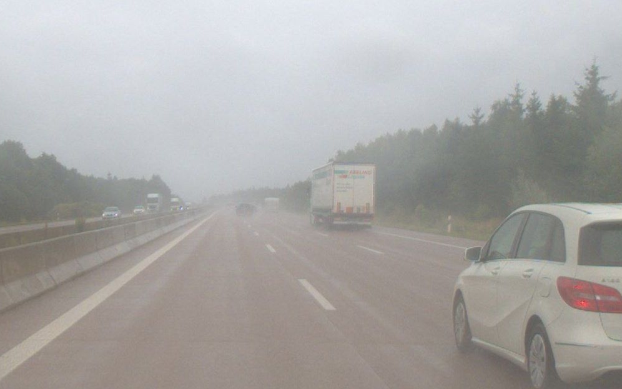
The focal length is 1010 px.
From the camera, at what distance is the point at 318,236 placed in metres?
60.0

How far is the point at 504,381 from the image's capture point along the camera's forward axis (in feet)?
29.3

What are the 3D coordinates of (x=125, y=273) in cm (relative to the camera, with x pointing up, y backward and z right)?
(-159, -2113, -392)

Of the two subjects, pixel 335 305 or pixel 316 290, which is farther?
pixel 316 290

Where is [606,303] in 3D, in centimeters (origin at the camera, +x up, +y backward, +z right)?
(-66, -651, 187)

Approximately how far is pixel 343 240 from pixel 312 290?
42.5 meters

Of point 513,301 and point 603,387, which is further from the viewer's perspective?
point 513,301

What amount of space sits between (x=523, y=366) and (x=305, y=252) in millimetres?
51948

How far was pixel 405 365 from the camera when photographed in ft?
32.4

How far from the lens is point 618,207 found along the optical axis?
735cm

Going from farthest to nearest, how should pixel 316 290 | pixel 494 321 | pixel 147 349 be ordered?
pixel 316 290 > pixel 147 349 > pixel 494 321

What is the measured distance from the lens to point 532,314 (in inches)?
339

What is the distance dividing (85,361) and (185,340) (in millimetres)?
1889

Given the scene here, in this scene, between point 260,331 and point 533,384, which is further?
point 260,331

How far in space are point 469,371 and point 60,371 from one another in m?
3.69

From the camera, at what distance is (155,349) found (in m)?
10.4

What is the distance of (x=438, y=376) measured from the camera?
9045 millimetres

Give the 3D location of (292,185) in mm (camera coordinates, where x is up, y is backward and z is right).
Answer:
(525, -60080, -1115)

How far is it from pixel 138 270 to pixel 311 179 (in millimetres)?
37748

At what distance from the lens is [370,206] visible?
60.2 meters

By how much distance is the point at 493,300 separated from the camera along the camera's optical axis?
9.65m

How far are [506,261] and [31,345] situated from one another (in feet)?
16.4

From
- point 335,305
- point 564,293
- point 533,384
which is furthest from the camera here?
point 335,305
